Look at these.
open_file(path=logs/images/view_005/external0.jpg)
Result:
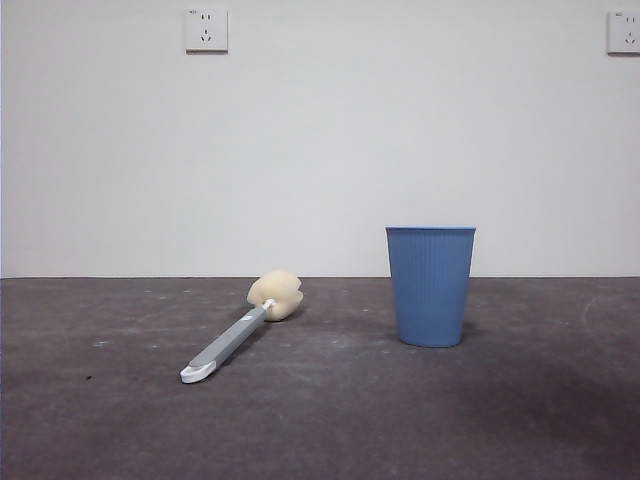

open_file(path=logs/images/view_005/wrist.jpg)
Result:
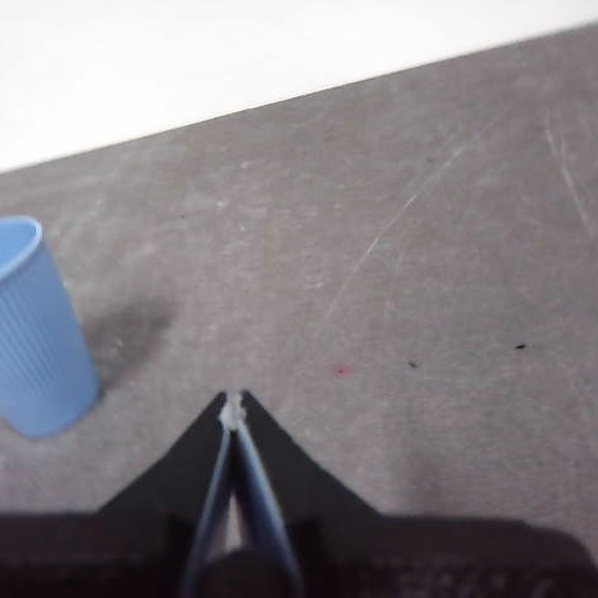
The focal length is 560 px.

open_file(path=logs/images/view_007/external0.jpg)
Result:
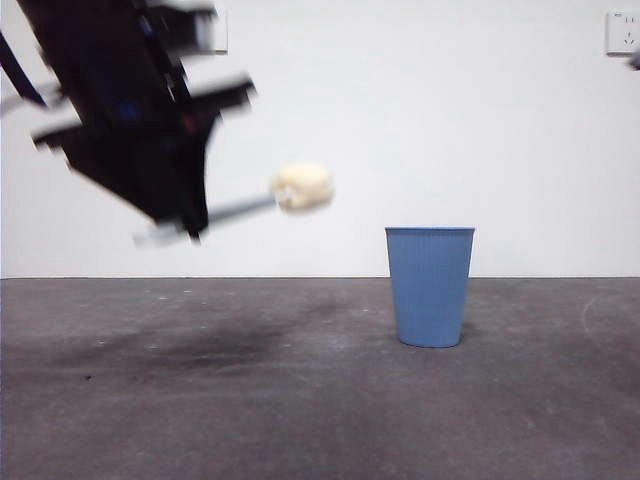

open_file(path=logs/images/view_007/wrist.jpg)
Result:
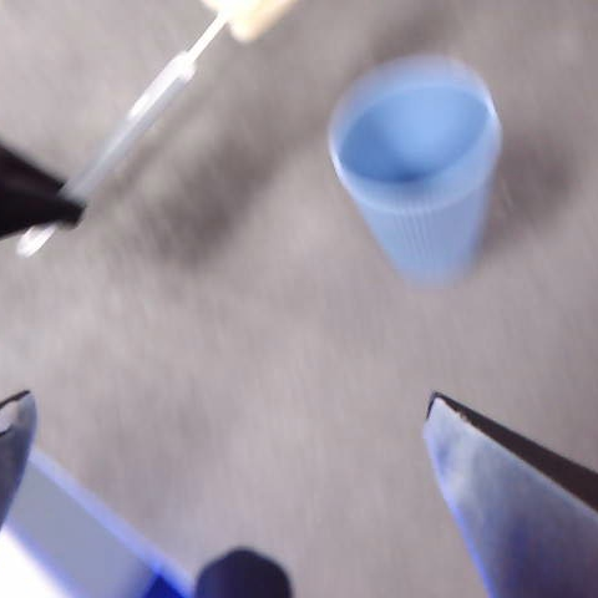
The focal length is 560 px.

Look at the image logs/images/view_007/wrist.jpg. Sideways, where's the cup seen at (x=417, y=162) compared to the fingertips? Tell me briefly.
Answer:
Should be 10.8 cm right.
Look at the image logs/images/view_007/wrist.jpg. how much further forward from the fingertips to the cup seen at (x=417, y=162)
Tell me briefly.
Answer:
Roughly 22.1 cm ahead of the tips.
